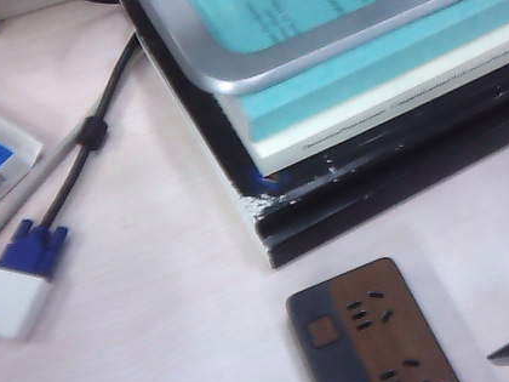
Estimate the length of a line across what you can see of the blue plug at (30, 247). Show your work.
True size ≈ 3.0 cm
Edges: (25, 272), (35, 227)
Size in pixels = √((35 - 25)² + (272 - 227)²) = 46 px
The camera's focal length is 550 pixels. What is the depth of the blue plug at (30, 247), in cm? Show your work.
Distance = focal length · true size / size in pixels = 550 · 3.0 / 46 = 35.9 cm
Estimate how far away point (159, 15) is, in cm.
32.1
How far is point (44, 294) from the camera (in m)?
0.340
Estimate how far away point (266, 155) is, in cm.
31.7
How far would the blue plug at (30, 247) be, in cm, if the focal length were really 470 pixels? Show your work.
Distance = focal length · true size / size in pixels = 470 · 3.0 / 46 = 30.7 cm
